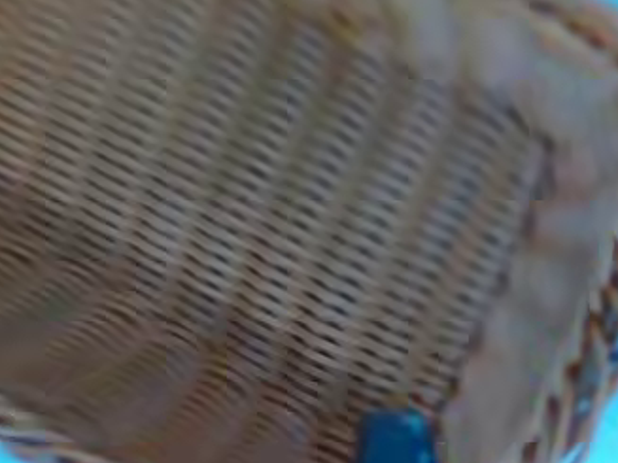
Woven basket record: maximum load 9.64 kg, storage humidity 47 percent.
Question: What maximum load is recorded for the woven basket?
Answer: The recorded maximum load for the woven basket is 9.64 kg.

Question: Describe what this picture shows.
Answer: It is a blurry close-up of the inside of a brown woven basket with a thick rim, with a dark blue object at the bottom edge and bright blue showing at the corners.

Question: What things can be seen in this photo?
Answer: A brown woven basket, a small dark blue object at the bottom edge, and bits of a bright blue background.

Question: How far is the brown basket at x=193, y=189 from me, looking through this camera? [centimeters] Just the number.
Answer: 44.2

